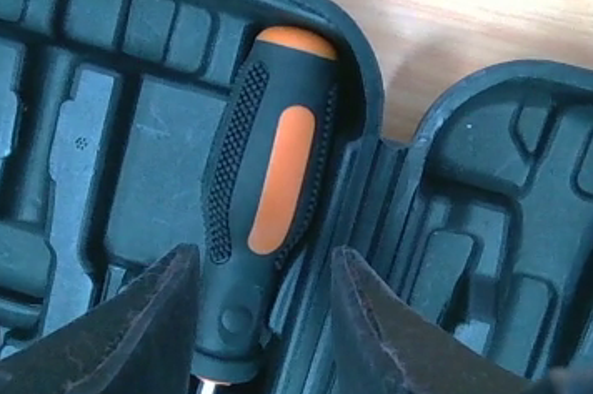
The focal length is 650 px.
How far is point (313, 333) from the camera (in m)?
0.18
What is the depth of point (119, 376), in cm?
7.8
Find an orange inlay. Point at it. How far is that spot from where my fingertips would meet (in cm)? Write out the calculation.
Where the fingertips would meet: pixel (263, 263), depth: about 14.9 cm
Orange inlay: pixel (267, 200), depth: about 16.3 cm
Forward = object depth - fingertip depth = 16.3 - 14.9 = 1.4 cm
Right of the fingertips: about 0.0 cm
Down from the fingertips: about -1.4 cm
Distance = sqrt(forward^2 + right^2 + down^2) = sqrt(1.4^2 + 0.0^2 + (-1.4)^2) = 2.0 cm
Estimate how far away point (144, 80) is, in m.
0.18
